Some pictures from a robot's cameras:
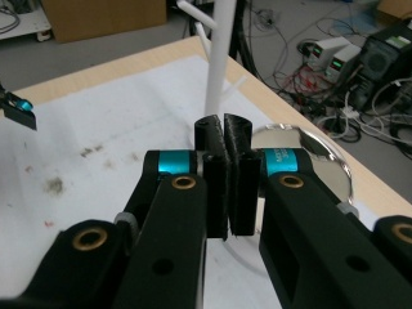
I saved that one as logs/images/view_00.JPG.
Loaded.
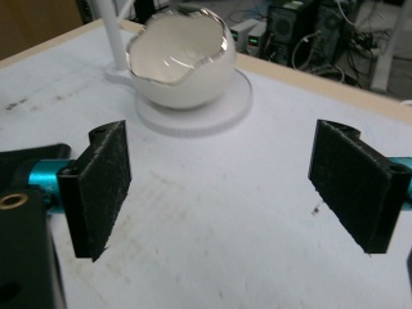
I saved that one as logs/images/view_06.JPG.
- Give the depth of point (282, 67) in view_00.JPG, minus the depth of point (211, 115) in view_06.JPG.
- 135.4cm
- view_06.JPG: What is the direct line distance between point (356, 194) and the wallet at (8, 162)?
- 35.0cm
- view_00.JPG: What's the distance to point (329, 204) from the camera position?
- 6.7cm
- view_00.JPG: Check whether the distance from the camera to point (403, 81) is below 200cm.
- Yes
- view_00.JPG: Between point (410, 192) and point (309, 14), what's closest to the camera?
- Point (410, 192)
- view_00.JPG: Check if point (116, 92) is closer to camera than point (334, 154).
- No
